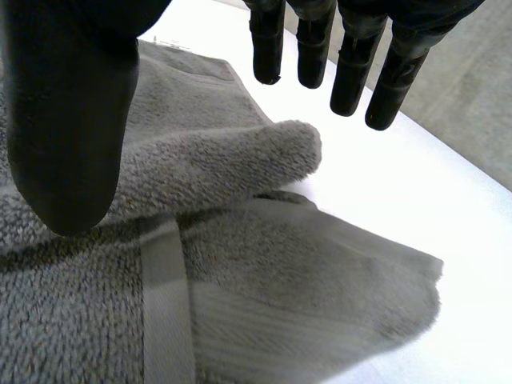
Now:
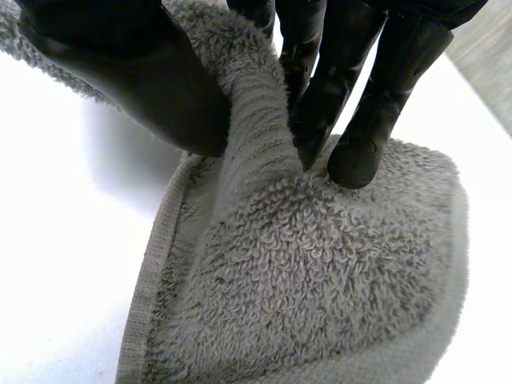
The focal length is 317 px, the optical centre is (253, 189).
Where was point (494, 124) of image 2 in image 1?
[482, 174]
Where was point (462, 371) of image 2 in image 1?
out of view
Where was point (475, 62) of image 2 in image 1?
[440, 119]
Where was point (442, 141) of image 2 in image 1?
[453, 197]
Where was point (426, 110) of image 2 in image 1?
[422, 167]
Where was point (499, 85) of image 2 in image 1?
[472, 137]
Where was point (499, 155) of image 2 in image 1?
[506, 204]
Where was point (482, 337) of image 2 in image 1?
out of view
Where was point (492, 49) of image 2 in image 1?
[453, 106]
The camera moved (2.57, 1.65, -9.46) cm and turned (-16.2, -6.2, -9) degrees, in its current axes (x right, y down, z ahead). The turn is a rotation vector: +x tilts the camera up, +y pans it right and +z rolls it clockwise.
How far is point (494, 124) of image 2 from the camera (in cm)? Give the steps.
In image 1: (482, 174)
Lens distortion: small
With the camera's turn undone = (482, 174) rotated by (16.2, 6.2, 9) degrees = (557, 120)
Shift in x = 557 − 494 = 63 px
Pixels from centre = 557 − 253 = 304 px
Depth = (focal length × move right − pixels from centre × move ahead) / shift = (317 × 2.57 − 304 × (-9.46)) / 63 = (814.69 − (-2875.84)) / 63 = 3690.53 / 63 = 58.6 cm
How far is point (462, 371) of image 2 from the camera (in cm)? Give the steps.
In image 1: out of view, so can't triangulate
Depth ≈ 28.4 cm
